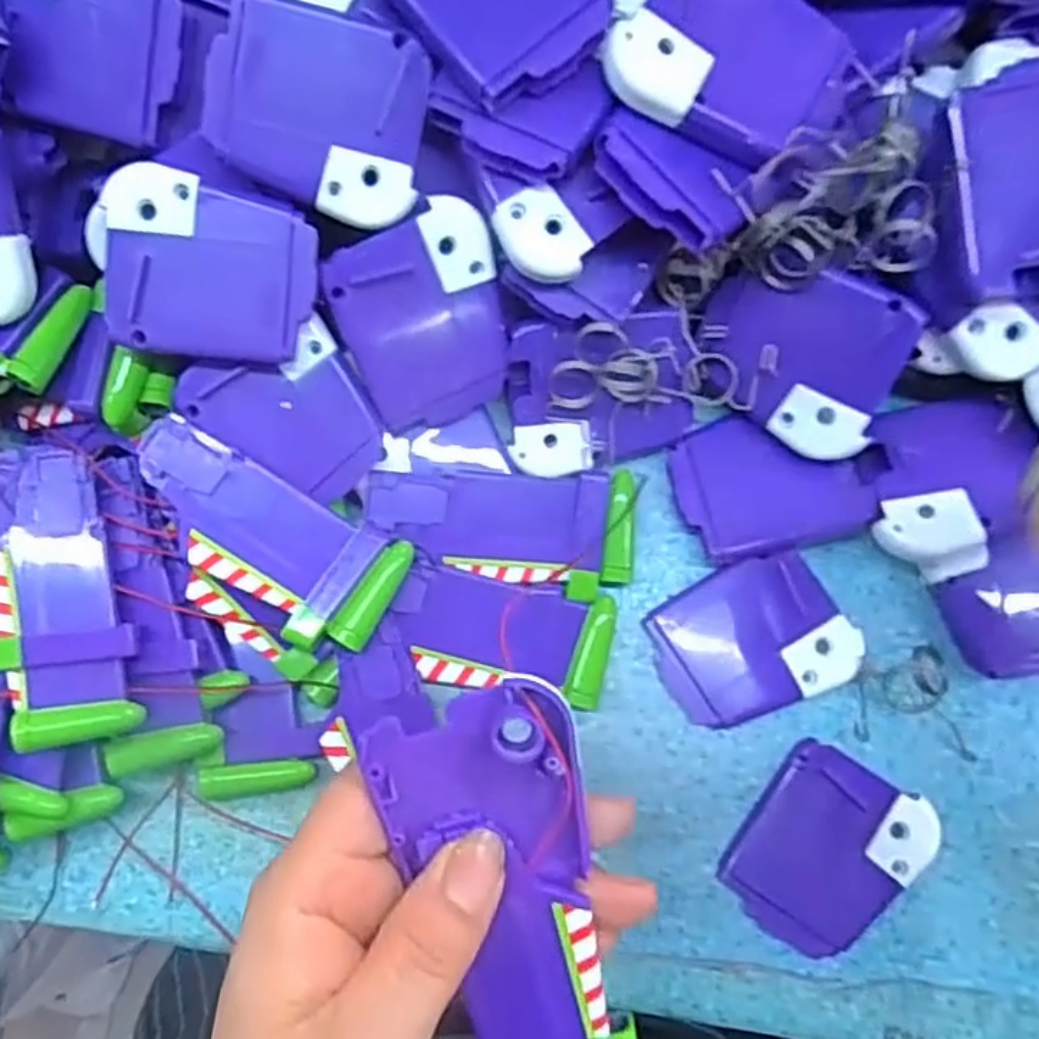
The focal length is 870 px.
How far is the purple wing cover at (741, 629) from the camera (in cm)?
29.2
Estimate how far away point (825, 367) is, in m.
0.267
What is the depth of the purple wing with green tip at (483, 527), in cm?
28.9
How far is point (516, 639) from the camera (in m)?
0.282
